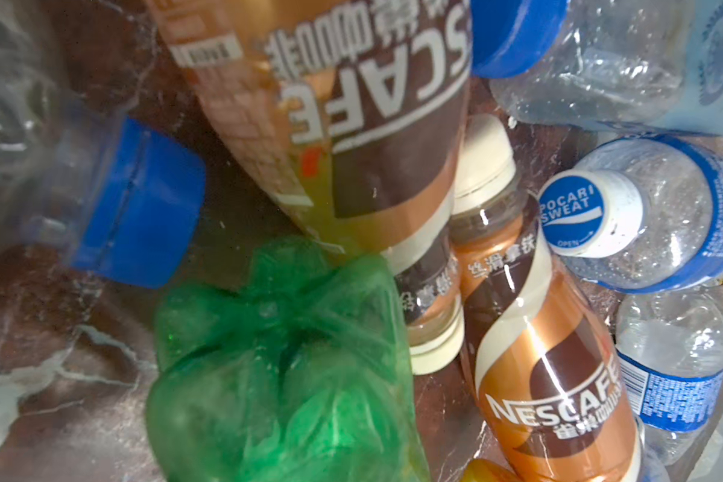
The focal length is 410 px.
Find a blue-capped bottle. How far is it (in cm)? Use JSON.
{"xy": [632, 15], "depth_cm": 11.0}
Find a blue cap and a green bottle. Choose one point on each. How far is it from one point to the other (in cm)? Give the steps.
Blue cap: at (134, 244), depth ≈ 7.4 cm
Green bottle: at (278, 415), depth ≈ 7.2 cm
Gap in the image plane ≈ 3.9 cm
Depth gap = 7.4 - 7.2 = 0.2 cm
Total distance = sqrt(gap in the image plane^2 + depth gap^2) = sqrt(3.9^2 + 0.2^2) = 3.9 cm
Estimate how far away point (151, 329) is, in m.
0.11
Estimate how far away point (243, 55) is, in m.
0.06
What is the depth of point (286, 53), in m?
0.06
